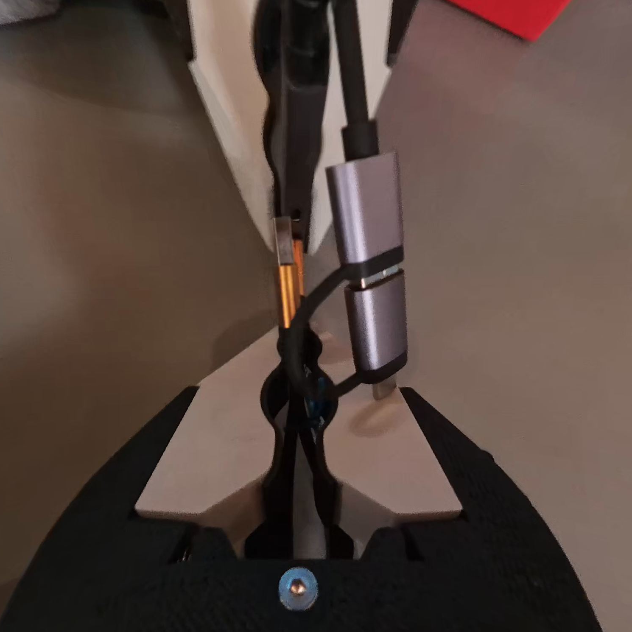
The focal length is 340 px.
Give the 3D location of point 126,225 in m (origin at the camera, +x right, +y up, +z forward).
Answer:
(-0.089, 0.041, 0.161)

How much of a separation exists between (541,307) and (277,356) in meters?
0.154

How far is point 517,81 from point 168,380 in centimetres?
26.5

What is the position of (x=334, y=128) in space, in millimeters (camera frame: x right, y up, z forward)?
(5, 61, 122)

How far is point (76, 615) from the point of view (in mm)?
45

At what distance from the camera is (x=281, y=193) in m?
0.115

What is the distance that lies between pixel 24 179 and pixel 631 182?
1.080ft

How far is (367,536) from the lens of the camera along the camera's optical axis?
0.217ft

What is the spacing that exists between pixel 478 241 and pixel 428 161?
0.052 m

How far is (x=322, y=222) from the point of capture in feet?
0.444

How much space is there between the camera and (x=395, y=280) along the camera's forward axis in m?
0.075

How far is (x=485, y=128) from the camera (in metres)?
0.216

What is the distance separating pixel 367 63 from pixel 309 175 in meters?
0.047

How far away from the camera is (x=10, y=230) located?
15.1 cm

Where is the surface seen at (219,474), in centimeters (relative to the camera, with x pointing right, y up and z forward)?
(-2.0, -3.3, 6.7)

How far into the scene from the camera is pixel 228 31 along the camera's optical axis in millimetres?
114

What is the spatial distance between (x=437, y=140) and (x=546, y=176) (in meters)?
0.067

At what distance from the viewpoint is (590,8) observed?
0.260 m
